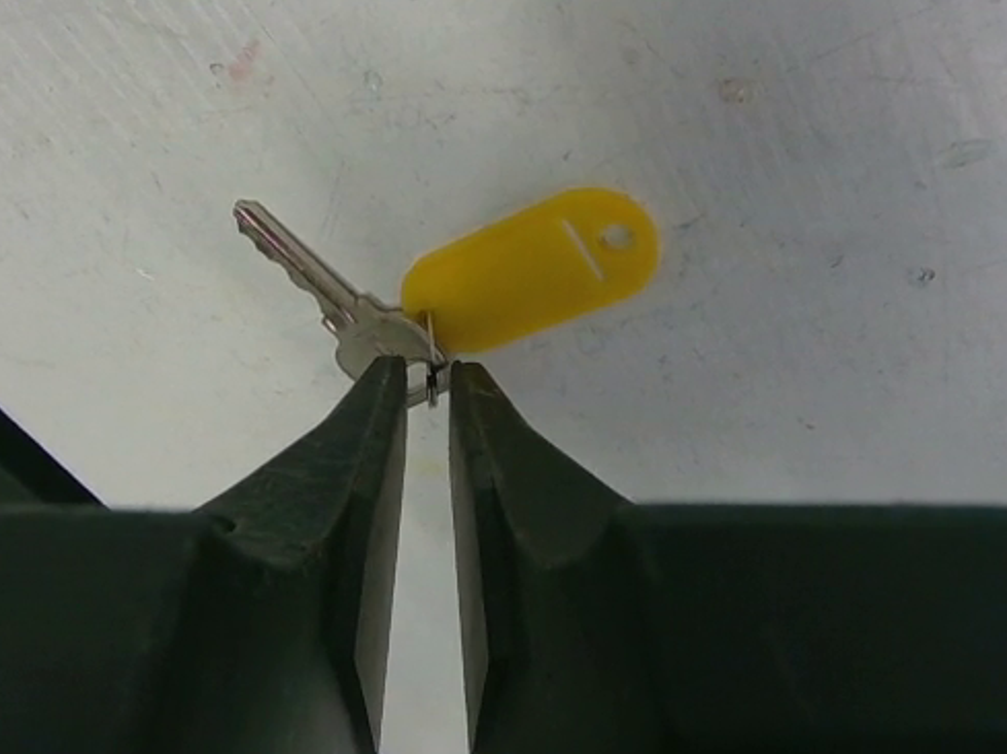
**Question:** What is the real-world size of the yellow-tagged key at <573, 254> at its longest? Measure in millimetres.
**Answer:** 47 millimetres.

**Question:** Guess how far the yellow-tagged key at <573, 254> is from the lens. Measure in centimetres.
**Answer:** 13.7 centimetres.

